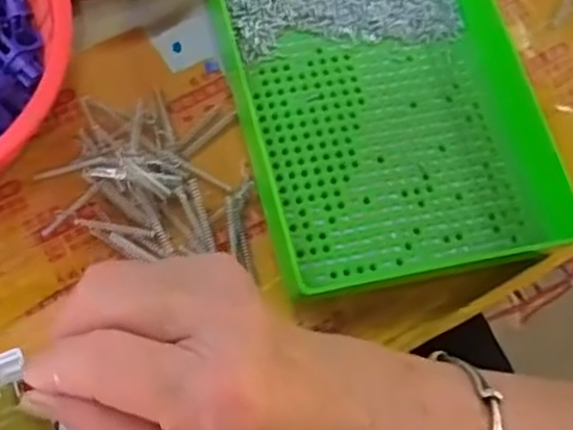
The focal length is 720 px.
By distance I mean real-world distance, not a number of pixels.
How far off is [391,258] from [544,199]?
84 mm

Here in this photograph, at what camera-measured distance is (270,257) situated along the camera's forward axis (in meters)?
0.376

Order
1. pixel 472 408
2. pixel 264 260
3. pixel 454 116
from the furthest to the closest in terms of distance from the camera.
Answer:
pixel 454 116 → pixel 264 260 → pixel 472 408

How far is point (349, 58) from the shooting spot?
414 millimetres

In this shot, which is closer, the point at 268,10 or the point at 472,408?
the point at 472,408

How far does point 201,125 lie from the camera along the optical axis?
1.300ft

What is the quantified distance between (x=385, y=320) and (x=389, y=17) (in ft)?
0.560

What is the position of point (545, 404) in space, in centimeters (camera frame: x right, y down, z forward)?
(10.0, 7.6, 30.9)

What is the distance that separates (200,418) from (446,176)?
232 millimetres

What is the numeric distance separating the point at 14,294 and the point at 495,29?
11.39 inches

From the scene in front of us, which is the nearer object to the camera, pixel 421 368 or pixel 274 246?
pixel 421 368

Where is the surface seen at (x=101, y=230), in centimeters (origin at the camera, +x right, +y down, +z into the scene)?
(-9.4, 0.8, 35.4)

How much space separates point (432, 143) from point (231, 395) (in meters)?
0.233

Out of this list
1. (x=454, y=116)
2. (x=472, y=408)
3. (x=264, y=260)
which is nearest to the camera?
(x=472, y=408)

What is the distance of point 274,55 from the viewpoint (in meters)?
0.405

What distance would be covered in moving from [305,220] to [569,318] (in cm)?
95.5

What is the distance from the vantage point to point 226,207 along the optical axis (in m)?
0.371

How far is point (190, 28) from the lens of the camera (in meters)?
0.414

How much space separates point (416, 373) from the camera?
0.295m

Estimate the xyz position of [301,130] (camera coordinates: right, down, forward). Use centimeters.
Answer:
(0.6, -4.5, 39.5)

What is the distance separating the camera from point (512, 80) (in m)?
0.406

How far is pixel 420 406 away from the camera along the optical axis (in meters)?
0.279

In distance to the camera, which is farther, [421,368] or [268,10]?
[268,10]
